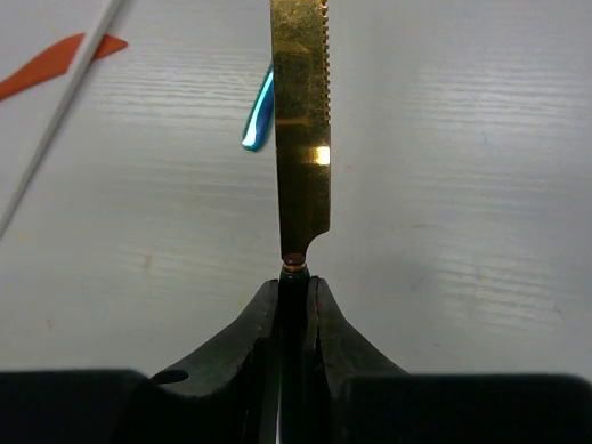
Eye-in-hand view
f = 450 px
the surface at (118, 222) → the surface at (315, 287) length = 0.147 metres.
further back: the surface at (532, 402) or the surface at (118, 222) = The surface at (118, 222).
the surface at (445, 265) depth from viewpoint = 0.213 metres.
the surface at (315, 287) camera range = 0.133 metres.
camera depth of the surface at (71, 122) = 0.235 metres.
the surface at (515, 285) z distance from camera = 0.209 metres.
sensor-to-surface at (421, 75) distance = 0.202 metres.
